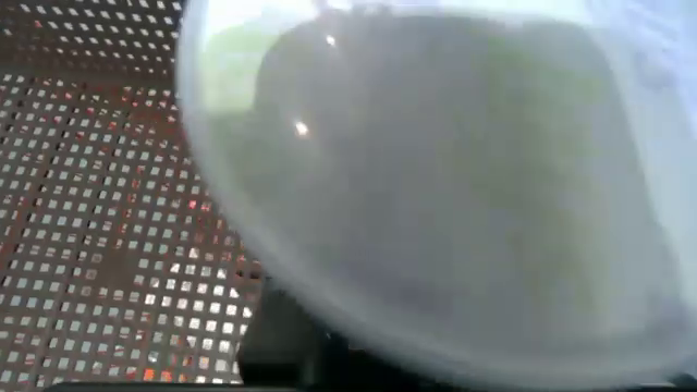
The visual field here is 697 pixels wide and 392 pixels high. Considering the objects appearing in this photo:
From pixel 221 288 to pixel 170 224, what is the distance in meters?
0.058

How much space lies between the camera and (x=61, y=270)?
24.3 centimetres

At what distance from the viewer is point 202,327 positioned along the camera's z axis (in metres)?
0.237

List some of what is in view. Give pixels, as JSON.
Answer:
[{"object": "lid", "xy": [436, 196]}]

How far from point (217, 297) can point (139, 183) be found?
0.336ft

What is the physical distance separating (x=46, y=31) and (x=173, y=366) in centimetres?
25.1

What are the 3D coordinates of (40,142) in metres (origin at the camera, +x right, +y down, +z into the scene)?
(-0.225, -0.044, 0.260)

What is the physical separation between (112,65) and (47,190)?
0.105 m

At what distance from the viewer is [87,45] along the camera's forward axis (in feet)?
0.870

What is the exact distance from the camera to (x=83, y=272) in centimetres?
24.3

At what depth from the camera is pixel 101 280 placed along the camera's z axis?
0.793ft

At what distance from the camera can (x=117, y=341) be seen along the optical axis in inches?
9.17

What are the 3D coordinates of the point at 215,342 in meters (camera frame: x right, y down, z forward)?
(-0.087, 0.092, 0.235)

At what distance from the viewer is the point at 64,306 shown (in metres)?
0.237

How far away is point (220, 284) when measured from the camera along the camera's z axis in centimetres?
24.5
